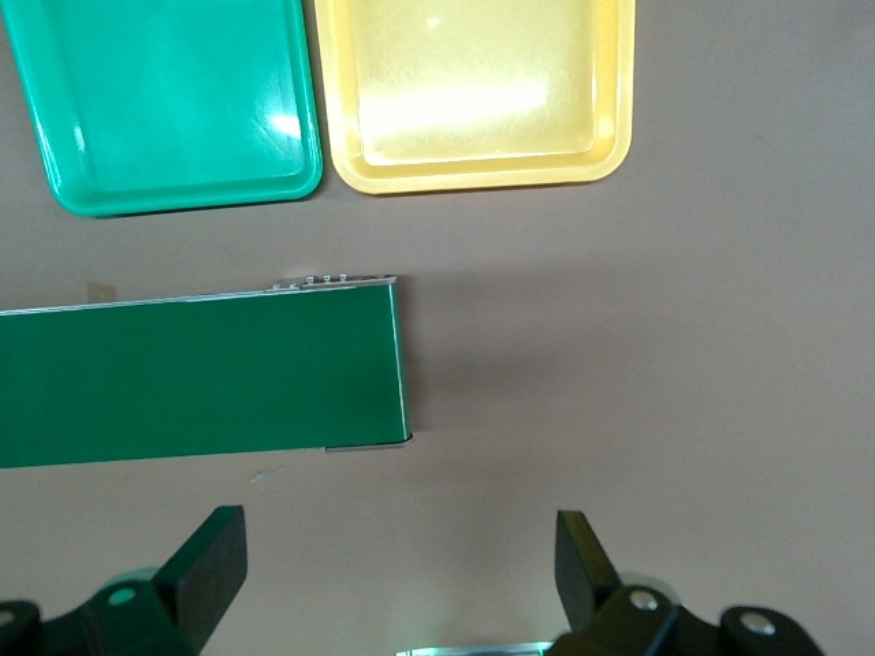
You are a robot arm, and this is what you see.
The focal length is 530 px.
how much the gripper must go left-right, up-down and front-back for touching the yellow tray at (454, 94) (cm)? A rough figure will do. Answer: Right by 3 cm / up by 24 cm / forward by 35 cm.
